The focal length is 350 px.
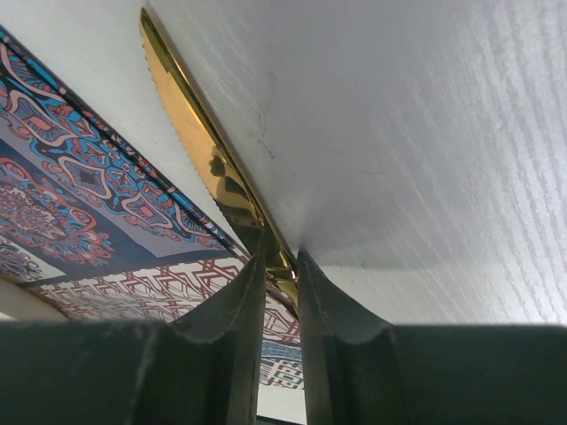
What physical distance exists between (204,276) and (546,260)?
14.8 centimetres

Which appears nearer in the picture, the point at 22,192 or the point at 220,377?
the point at 220,377

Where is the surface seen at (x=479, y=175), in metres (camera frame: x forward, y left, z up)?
(0.094, -0.053, 0.011)

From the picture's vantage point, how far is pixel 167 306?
24.7 cm

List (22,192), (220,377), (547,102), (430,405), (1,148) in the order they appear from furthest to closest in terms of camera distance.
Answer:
(22,192) > (1,148) > (547,102) > (220,377) > (430,405)

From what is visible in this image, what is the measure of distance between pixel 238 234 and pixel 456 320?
0.348 feet

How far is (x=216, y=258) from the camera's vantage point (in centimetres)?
16.7

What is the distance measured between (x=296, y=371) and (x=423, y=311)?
16.7 cm

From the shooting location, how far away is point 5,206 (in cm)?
18.7

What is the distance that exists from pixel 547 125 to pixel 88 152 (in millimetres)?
145

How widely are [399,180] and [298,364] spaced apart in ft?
0.697

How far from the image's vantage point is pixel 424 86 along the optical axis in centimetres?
7.9

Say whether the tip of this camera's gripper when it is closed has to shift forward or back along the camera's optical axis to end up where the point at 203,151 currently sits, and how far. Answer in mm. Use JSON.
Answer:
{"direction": "back", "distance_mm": 39}

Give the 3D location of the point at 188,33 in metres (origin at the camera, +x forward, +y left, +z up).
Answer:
(0.085, 0.024, 0.045)

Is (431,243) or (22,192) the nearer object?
(431,243)

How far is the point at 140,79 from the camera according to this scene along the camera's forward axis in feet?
0.326

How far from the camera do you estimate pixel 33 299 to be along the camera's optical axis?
1.008ft

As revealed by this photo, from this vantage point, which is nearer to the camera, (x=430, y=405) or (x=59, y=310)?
(x=430, y=405)

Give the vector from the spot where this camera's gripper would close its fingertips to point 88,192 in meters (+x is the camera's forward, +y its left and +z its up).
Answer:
(0.003, 0.086, 0.028)

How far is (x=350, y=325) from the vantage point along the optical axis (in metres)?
0.073

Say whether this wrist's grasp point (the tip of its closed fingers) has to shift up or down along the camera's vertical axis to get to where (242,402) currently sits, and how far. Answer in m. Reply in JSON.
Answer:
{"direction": "down", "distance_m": 0.025}

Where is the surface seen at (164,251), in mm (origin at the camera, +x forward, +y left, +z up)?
(178, 62, -18)

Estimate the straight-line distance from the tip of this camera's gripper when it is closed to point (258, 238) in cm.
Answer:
1.6

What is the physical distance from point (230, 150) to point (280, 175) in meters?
0.018

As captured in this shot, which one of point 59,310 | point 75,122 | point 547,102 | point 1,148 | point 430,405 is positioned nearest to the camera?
point 430,405

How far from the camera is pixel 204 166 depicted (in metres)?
0.115

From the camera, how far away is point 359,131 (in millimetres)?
93
